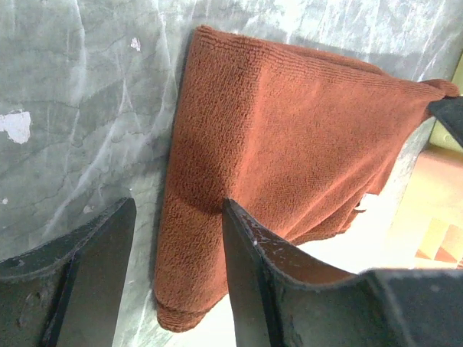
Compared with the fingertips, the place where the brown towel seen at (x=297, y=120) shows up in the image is higher.
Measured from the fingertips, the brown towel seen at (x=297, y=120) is 3.7 in away.
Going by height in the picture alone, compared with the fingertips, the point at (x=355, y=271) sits lower.
